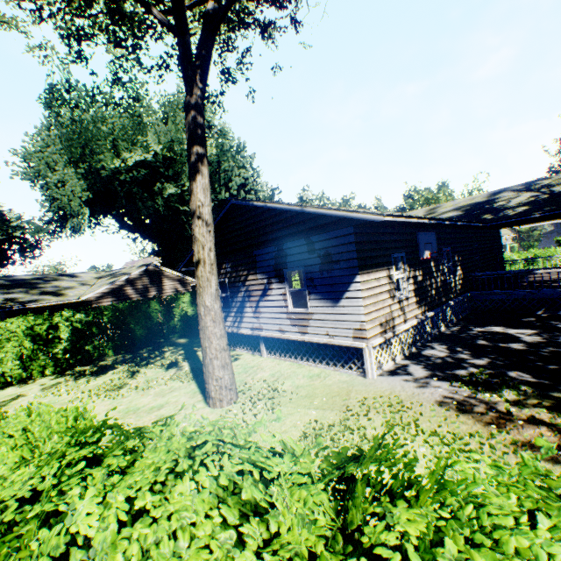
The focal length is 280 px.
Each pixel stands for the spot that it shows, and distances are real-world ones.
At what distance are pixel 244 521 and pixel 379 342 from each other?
7271 millimetres

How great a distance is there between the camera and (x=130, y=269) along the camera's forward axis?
2380 centimetres

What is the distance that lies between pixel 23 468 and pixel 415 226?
38.0ft

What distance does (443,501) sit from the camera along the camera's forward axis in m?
1.52

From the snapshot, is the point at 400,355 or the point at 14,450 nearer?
the point at 14,450

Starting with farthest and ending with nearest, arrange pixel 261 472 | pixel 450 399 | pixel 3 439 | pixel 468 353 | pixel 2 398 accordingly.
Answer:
pixel 2 398
pixel 468 353
pixel 450 399
pixel 3 439
pixel 261 472

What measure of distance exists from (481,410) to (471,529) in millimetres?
5649

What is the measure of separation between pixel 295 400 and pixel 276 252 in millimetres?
5246

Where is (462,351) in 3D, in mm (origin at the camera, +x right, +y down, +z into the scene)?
(6084, 2390, 9383)

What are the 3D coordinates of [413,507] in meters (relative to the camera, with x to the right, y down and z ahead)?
(0.76, 1.30, 1.60)

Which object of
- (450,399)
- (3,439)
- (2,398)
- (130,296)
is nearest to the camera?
(3,439)

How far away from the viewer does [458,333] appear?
453 inches

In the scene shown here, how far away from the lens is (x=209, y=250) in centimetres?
779

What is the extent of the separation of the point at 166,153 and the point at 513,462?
2629cm

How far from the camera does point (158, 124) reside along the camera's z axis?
3431 cm

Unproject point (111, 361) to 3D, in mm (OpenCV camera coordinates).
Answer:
(-9000, 4325, 14961)

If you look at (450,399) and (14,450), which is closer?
(14,450)

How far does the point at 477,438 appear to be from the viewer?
495cm

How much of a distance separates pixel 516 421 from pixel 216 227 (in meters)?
12.0

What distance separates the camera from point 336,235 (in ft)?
27.9

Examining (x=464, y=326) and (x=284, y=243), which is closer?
(x=284, y=243)

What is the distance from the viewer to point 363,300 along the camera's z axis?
26.7ft

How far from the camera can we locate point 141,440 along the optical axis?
8.74ft
